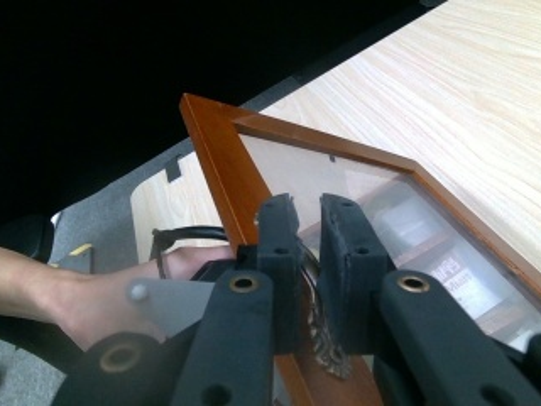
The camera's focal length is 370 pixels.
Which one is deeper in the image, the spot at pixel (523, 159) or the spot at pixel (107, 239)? spot at pixel (107, 239)
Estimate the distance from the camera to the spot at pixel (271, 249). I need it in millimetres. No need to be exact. 83
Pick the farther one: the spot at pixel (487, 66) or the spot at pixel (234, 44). spot at pixel (234, 44)
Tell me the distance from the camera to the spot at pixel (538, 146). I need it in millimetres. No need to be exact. 327
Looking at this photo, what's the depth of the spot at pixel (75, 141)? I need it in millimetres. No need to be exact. 707
